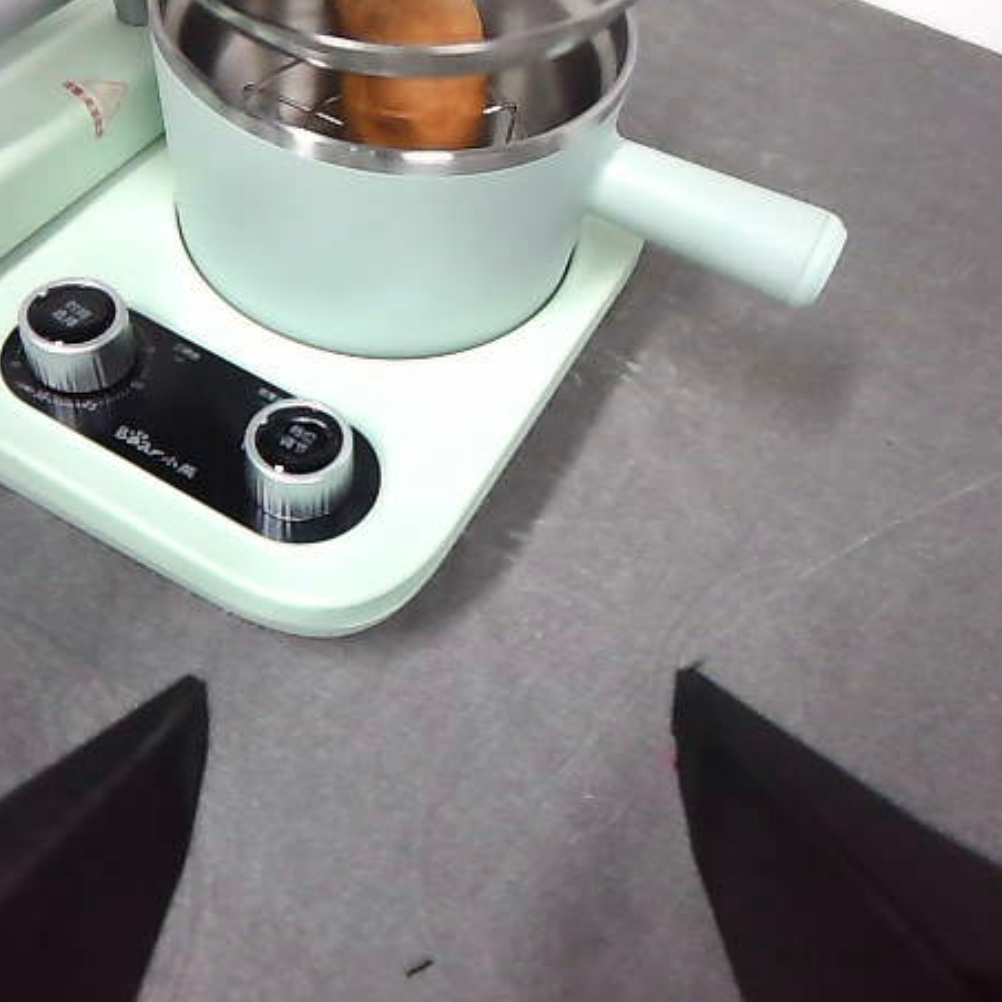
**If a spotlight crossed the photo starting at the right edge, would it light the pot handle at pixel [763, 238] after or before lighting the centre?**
Before

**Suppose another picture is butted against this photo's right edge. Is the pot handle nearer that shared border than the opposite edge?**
Yes

